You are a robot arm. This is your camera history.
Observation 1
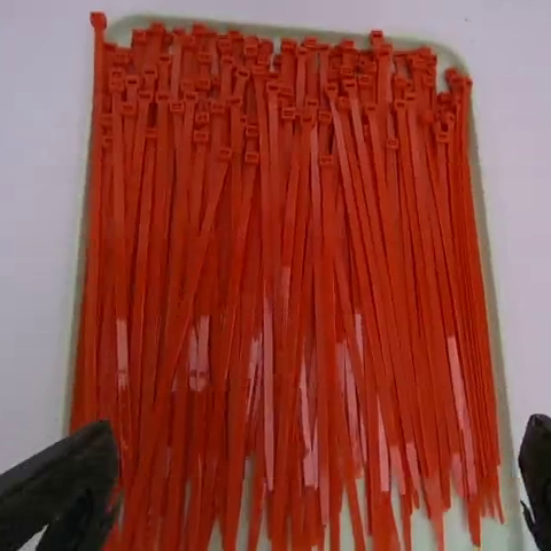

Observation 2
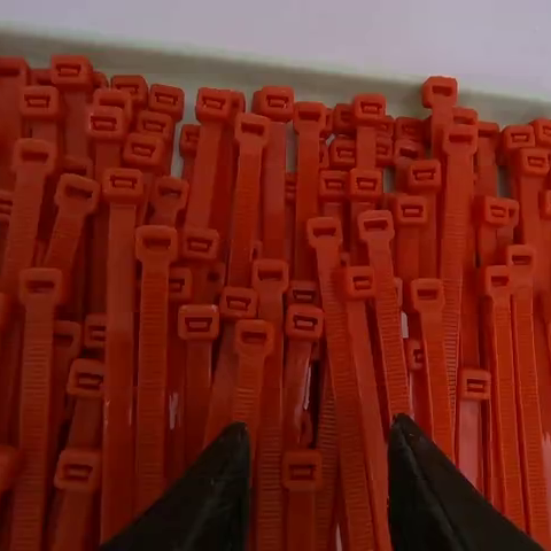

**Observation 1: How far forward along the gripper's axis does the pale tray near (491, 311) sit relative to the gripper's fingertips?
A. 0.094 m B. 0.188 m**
B. 0.188 m

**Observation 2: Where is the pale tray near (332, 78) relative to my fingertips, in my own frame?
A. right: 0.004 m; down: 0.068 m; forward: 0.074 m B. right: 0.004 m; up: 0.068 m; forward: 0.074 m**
B. right: 0.004 m; up: 0.068 m; forward: 0.074 m

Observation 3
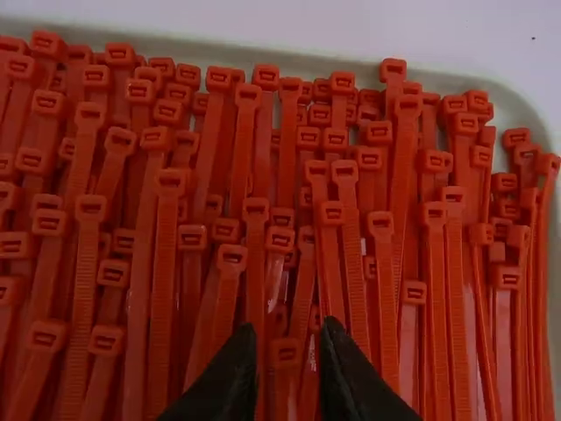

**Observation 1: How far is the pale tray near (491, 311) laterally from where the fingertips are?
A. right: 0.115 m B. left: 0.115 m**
A. right: 0.115 m

